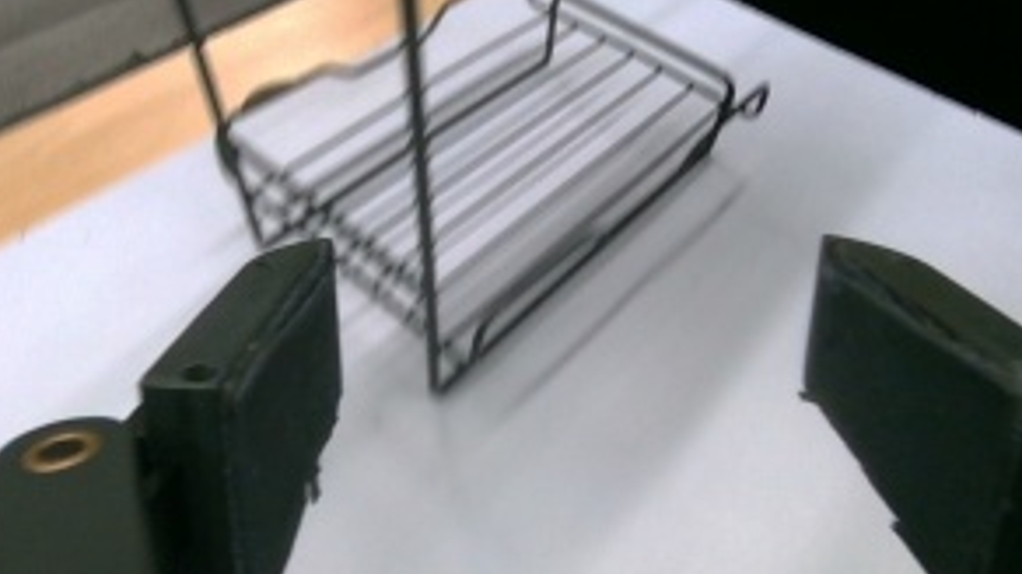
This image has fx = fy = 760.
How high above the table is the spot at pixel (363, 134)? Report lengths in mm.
0 millimeters.
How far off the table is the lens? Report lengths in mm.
248 millimeters.
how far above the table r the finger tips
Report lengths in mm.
160 millimeters.
